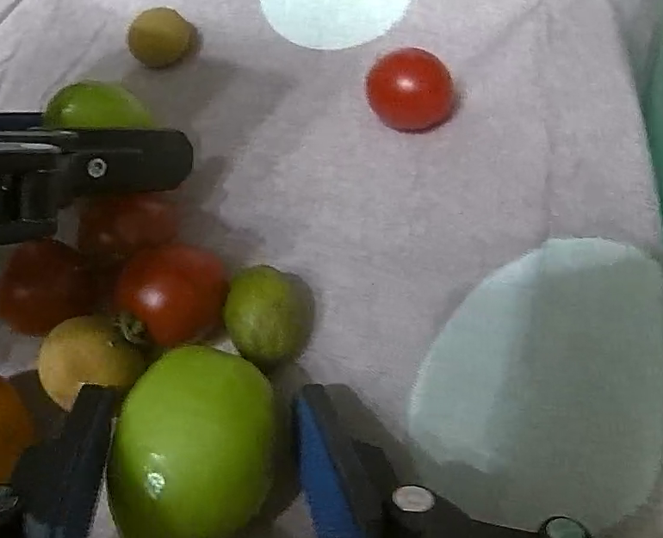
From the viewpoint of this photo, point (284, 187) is 0.169 m away.
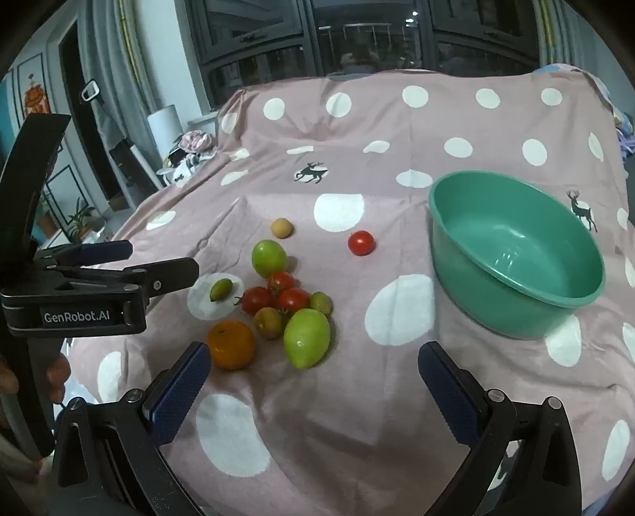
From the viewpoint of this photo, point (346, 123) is 0.571 m away.
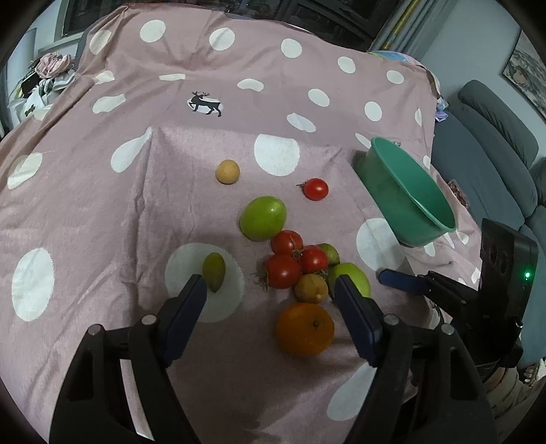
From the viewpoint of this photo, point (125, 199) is 0.142 m away.
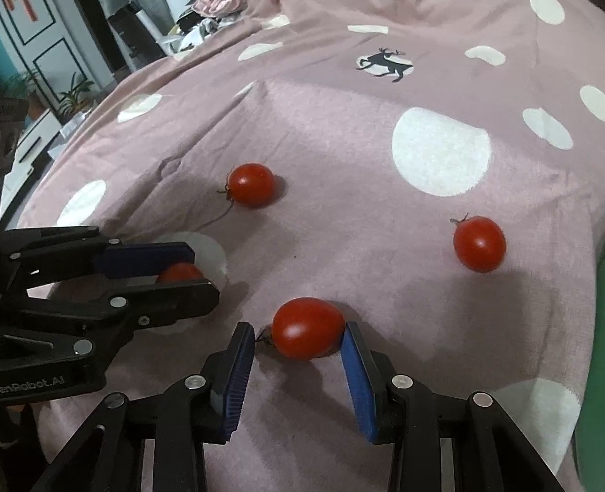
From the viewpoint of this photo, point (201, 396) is 0.068 m away.
